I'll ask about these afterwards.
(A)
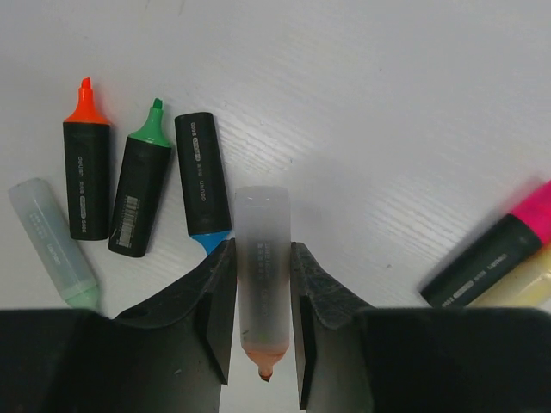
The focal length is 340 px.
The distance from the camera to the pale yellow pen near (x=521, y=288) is 7.9 inches.
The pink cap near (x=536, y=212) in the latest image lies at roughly 7.7 inches from the camera.
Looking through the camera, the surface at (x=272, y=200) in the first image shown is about 5.9 inches away.
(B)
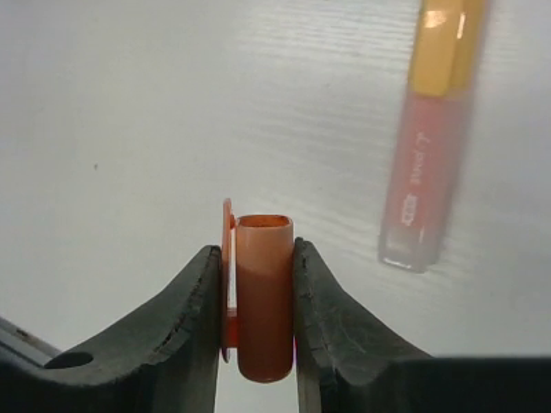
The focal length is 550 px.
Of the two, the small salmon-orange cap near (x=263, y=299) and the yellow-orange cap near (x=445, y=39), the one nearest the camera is the small salmon-orange cap.
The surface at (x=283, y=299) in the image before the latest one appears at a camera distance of 6.0 inches.
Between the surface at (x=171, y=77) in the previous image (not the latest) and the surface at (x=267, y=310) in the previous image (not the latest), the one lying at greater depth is the surface at (x=171, y=77) in the previous image (not the latest).
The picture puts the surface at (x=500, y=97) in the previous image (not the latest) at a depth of 8.0 inches.
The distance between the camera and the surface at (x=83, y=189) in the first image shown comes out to 8.1 inches.
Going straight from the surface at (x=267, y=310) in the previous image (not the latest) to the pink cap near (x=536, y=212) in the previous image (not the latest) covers 6.6 inches.
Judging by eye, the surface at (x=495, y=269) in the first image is 7.8 inches from the camera.
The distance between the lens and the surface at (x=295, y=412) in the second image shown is 11.1 inches.
